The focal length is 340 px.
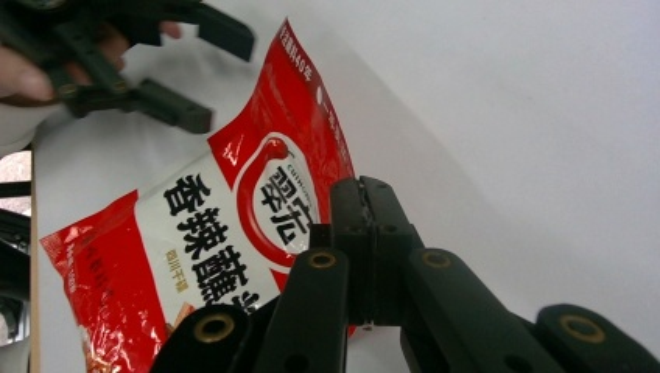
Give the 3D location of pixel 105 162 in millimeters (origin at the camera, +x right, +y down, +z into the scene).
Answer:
(-171, -18, 257)

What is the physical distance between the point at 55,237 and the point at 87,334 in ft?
0.272

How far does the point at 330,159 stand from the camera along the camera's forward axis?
172 millimetres

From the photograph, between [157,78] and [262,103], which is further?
[157,78]

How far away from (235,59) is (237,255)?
0.157m

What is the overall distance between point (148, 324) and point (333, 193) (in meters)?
0.134

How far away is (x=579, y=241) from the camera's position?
0.146 metres

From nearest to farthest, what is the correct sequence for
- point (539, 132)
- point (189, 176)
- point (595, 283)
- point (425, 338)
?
point (425, 338), point (595, 283), point (539, 132), point (189, 176)

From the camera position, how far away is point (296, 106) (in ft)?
0.620

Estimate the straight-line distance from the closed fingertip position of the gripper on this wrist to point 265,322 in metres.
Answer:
0.057

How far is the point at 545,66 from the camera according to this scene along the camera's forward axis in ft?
0.599

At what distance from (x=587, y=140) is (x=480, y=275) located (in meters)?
0.084

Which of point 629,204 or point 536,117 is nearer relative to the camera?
point 629,204

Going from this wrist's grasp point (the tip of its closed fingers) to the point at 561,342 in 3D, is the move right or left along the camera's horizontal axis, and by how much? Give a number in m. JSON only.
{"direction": "right", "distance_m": 0.027}

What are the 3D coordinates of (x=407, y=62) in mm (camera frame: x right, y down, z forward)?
(48, -77, 210)

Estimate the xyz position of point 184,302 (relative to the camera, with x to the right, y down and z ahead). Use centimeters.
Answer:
(-7.6, 6.1, 17.6)

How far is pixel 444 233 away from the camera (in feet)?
0.537

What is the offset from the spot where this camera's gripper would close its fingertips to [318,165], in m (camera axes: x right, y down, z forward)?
(-0.015, -0.017, 0.066)

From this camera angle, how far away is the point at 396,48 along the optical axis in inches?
8.56

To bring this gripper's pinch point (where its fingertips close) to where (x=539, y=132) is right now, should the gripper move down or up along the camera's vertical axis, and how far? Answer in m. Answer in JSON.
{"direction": "up", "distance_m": 0.033}

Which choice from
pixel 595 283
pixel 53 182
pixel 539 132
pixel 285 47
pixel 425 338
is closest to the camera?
pixel 425 338

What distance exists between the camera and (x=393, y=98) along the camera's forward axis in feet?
0.666

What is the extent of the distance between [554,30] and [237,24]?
18.7 cm

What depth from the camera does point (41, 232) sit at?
24.8cm

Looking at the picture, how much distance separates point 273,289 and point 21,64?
6.70 inches

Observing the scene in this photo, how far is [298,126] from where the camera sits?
19.0 cm

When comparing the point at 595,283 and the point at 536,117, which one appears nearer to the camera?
the point at 595,283
